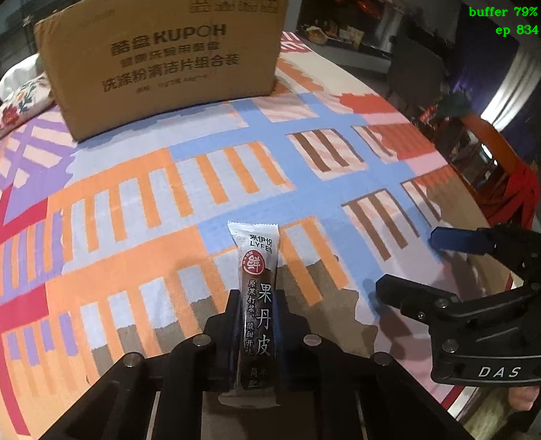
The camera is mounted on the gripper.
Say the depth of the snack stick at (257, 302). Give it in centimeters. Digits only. 11.1
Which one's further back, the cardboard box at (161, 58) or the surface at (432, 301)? cardboard box at (161, 58)
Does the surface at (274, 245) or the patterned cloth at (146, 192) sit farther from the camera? patterned cloth at (146, 192)
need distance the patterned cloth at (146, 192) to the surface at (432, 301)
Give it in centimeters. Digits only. 19.5
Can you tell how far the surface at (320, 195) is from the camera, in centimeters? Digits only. 17.9
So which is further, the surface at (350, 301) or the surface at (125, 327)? surface at (350, 301)
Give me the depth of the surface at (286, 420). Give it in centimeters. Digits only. 9.3
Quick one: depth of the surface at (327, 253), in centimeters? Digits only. 15.3
